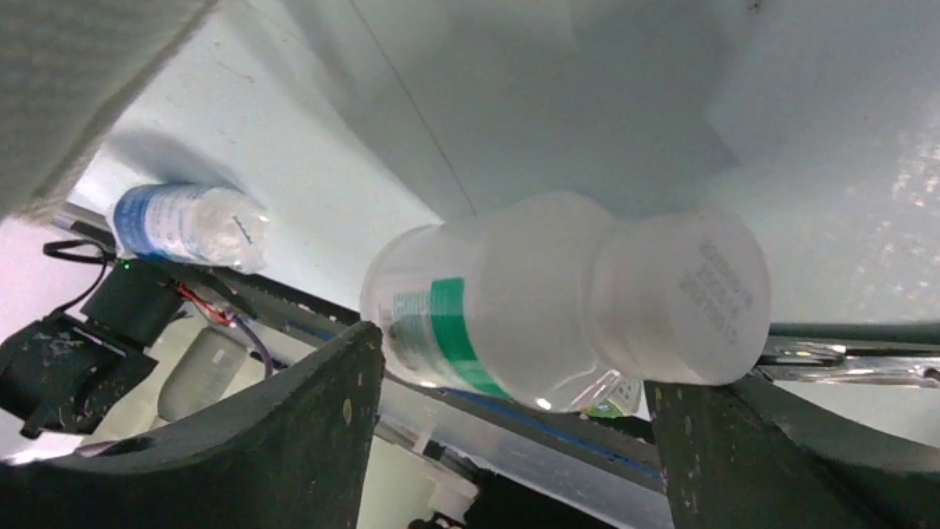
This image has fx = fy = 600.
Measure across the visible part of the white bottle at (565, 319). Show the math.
True size ~ 4.3 cm
Endpoints: (565, 193), (565, 410)
Size in the image = 410 - 193 = 217 px
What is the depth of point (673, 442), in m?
0.12
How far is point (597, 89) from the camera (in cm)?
10.2
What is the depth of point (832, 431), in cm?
7.8
